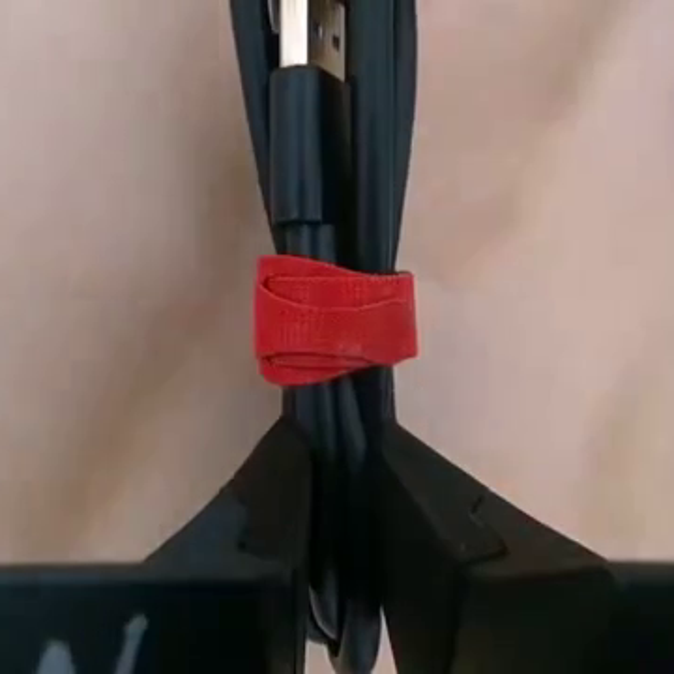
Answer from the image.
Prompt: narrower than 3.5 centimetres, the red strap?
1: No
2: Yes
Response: 2

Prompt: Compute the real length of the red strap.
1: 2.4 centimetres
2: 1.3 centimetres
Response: 1

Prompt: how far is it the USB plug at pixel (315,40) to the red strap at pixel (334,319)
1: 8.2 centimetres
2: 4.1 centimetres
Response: 2

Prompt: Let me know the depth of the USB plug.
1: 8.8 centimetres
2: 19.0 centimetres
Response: 1

